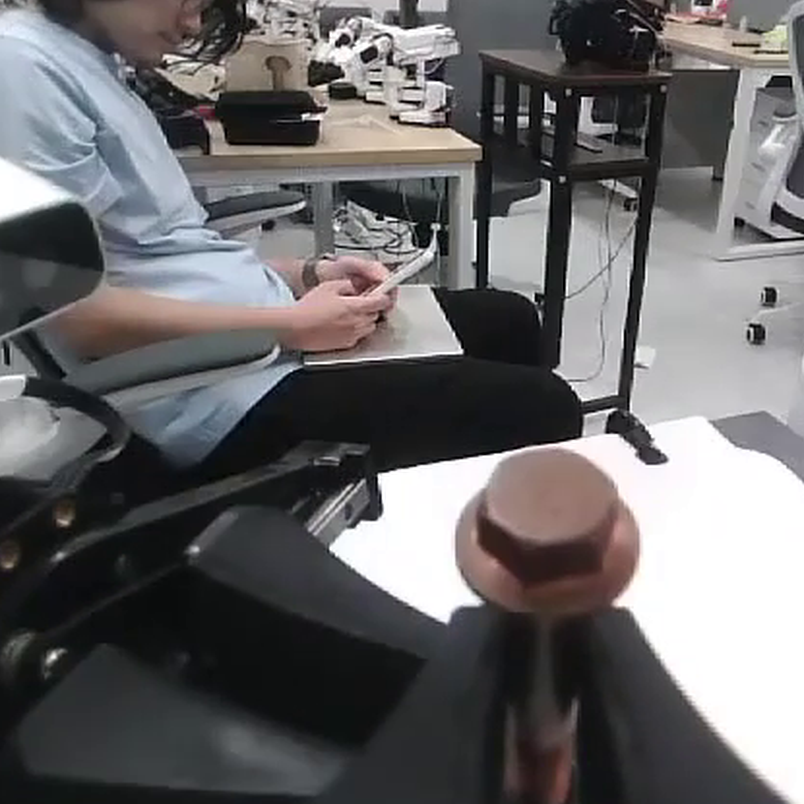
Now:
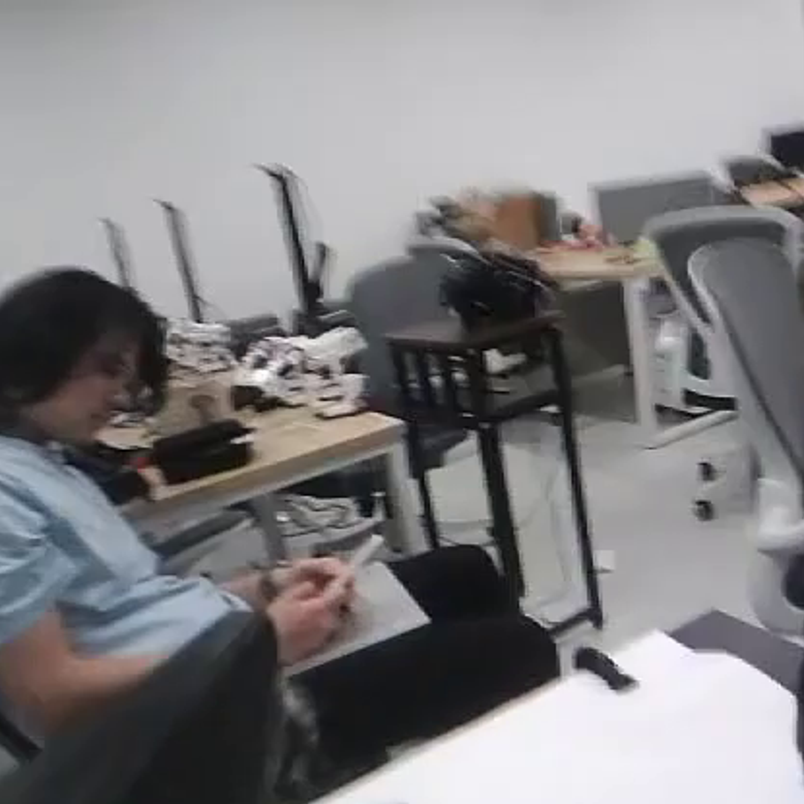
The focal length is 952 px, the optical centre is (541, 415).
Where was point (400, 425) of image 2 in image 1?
[476, 150]
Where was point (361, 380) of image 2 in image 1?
[446, 91]
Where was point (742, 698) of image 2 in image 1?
[776, 499]
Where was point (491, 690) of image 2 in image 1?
[507, 434]
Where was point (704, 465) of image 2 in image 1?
[769, 291]
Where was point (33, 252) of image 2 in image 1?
out of view
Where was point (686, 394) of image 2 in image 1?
[774, 210]
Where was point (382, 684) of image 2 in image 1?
[402, 398]
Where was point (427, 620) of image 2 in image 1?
[460, 352]
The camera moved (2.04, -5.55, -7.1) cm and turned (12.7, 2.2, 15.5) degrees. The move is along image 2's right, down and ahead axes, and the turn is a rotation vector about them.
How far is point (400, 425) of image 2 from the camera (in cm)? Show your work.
Same point in image 1: (476, 150)
Lens distortion: small
Corrected for the turn = (476, 150) rotated by (-12.7, -2.2, -15.5) degrees = (404, 395)
Parallax in y = 395 − 425 = -30 px
Pixels from centre = 395 − 415 = -20 px
Depth = (focal length × move down − pixels from centre × move ahead) / parallax = (952 × (-5.55) − (-20) × (-7.1)) / (-30) = (-5283.6 − 142) / (-30) = -5425.6 / (-30) = 180.9 cm
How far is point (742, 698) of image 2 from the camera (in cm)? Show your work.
Same point in image 1: (776, 499)
Lens distortion: small
Corrected for the turn = (776, 499) rotated by (-12.7, -2.2, -15.5) degrees = (789, 651)
Parallax in x = 789 − 742 = 47 px
Pixels from centre = 789 − 541 = 248 px
Depth = (focal length × move right − pixels from centre × move ahead) / parallax = (952 × 2.04 − 248 × (-7.1)) / 47 = (1942.08 − (-1760.8)) / 47 = 3702.88 / 47 = 78.8 cm
